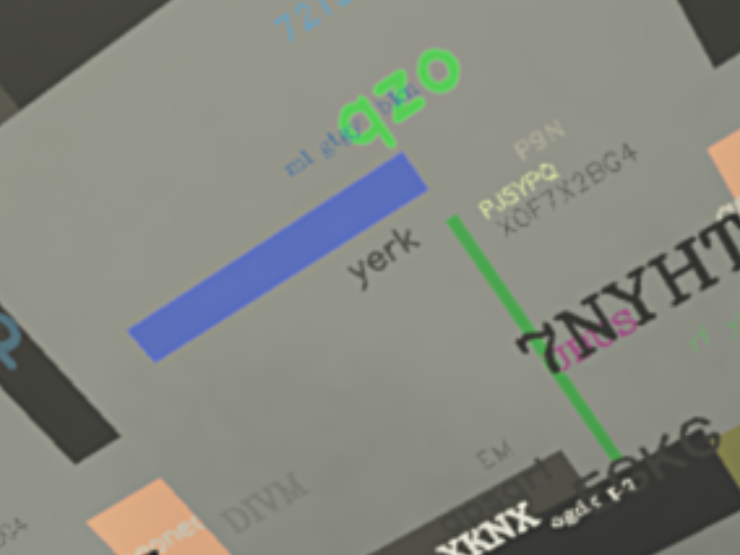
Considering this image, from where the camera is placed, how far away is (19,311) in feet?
0.543

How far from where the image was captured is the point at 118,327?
16.6 centimetres

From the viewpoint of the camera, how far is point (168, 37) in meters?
0.146

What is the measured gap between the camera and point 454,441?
17.1cm

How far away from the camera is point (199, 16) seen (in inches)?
5.70

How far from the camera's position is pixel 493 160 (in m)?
0.150

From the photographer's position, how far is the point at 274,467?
0.175m
